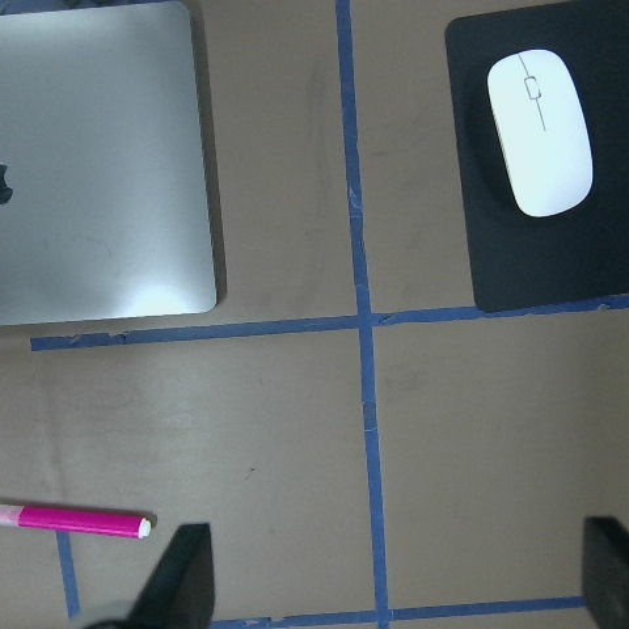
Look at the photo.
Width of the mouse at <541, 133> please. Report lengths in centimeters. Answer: Maybe 5.9 centimeters.
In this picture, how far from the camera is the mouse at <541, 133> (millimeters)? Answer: I'd estimate 408 millimeters.
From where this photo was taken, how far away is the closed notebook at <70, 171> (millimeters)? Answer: Roughly 429 millimeters from the viewpoint.
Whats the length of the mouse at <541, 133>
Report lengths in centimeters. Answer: My estimate is 11.2 centimeters.
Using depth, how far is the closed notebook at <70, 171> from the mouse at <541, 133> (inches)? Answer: Approximately 13.0 inches.
